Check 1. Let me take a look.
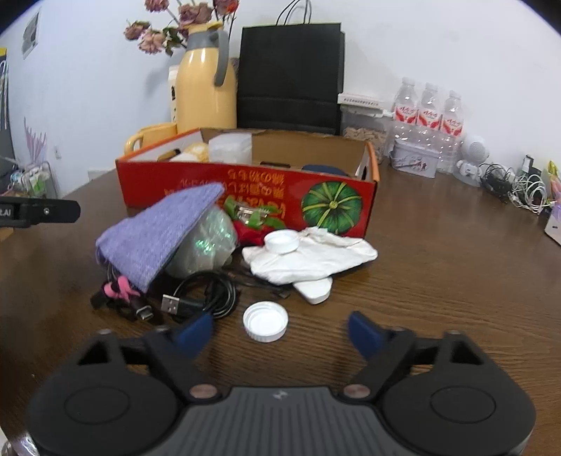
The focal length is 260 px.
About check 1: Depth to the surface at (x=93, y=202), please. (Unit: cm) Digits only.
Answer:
35.6
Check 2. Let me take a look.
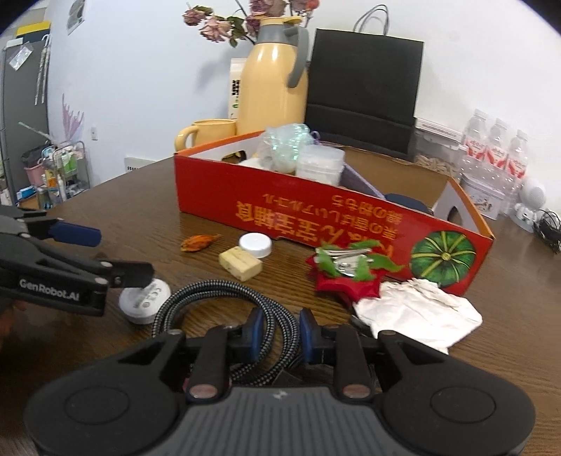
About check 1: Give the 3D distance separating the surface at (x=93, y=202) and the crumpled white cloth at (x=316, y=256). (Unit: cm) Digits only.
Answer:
39.0
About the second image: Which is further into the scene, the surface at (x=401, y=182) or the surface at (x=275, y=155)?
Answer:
surface at (x=401, y=182)
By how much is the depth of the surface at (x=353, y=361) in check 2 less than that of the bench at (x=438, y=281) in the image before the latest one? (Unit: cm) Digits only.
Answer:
15.3
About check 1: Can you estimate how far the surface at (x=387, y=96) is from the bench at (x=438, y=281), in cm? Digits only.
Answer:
56.1
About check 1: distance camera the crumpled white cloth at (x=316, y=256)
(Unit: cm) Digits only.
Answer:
21.5
